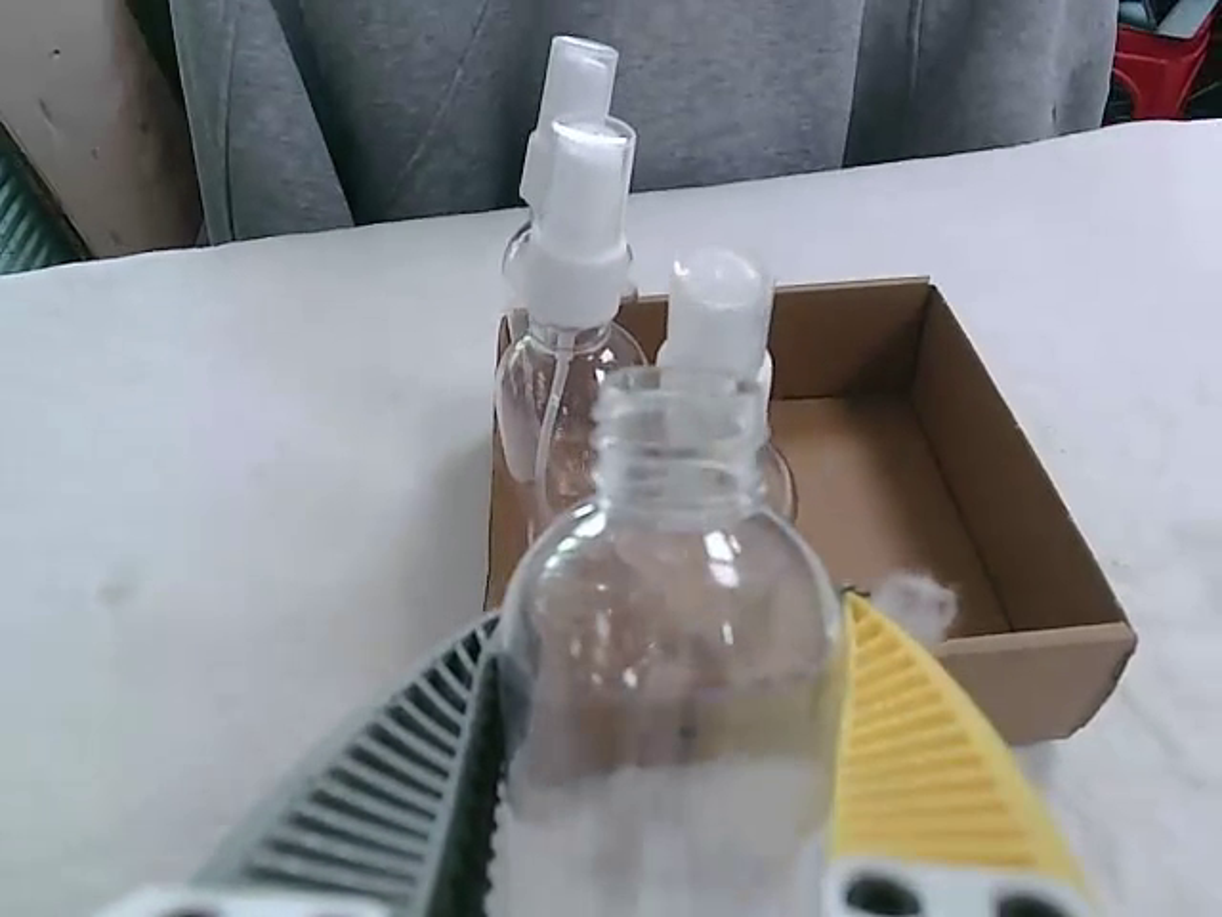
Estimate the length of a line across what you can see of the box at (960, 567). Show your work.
Actual size ≈ 17.0 cm
Edge pixels: (798, 287), (1059, 736)
Size in pixels = √((1059 - 798)² + (736 - 287)²) = 519 px
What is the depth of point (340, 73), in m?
0.483
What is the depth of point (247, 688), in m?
0.264
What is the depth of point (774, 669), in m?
0.100
